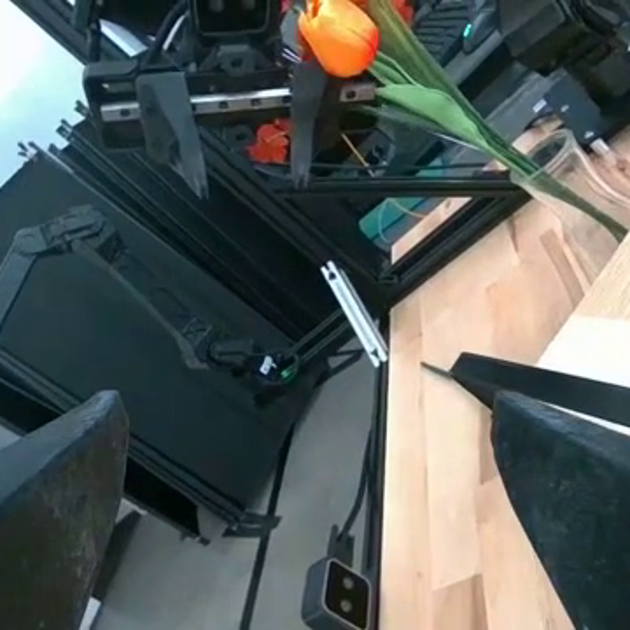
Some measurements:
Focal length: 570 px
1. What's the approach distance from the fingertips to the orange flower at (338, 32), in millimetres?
244 mm
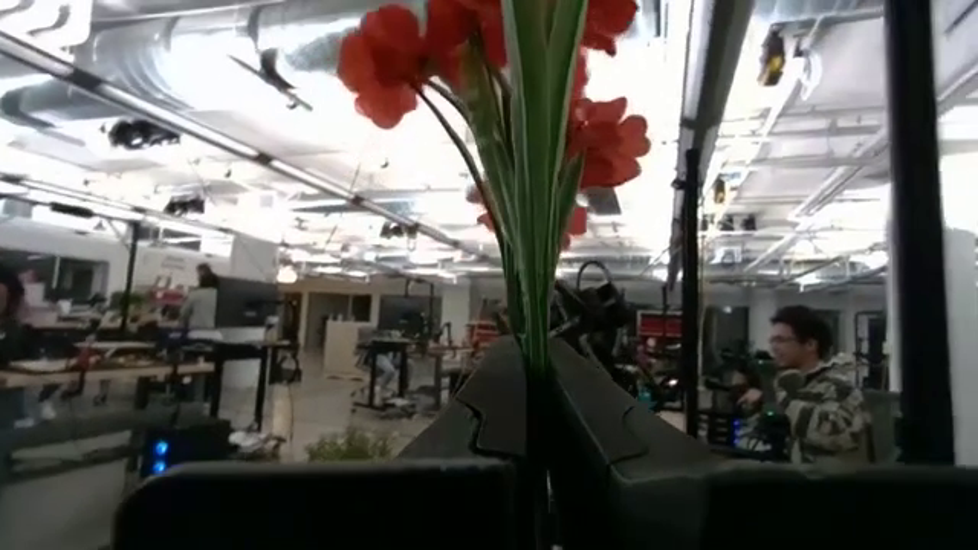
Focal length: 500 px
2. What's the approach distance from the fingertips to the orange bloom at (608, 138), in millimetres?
9 mm
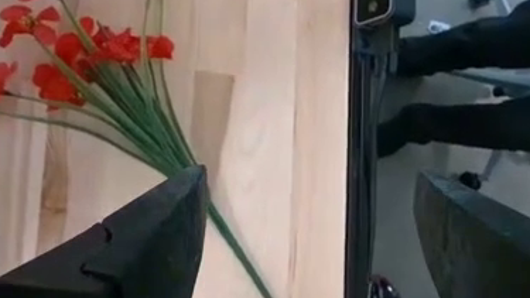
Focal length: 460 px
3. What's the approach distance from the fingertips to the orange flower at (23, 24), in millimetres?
147 mm
